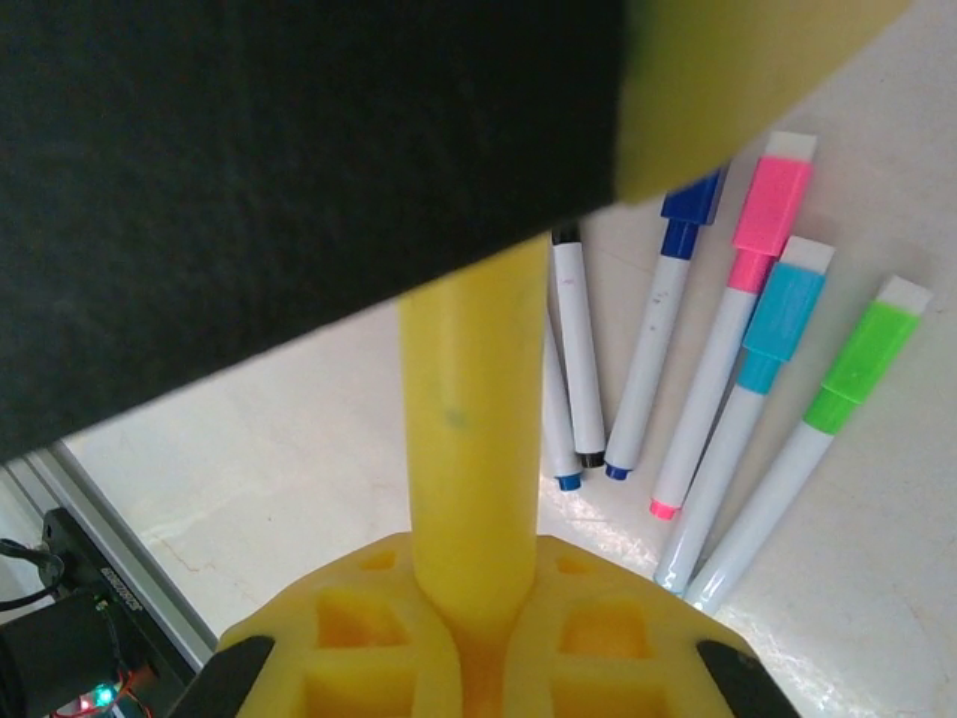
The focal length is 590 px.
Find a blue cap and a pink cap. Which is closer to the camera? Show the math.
Blue cap: at (793, 290), depth ≈ 15.1 cm
Pink cap: at (660, 509), depth ≈ 17.9 cm
Comparison: 15.1 < 17.9
Answer: blue cap
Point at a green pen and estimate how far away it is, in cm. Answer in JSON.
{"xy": [888, 322], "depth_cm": 14.0}
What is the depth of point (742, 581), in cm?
17.6
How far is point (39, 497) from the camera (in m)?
0.461
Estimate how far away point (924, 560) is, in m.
0.151
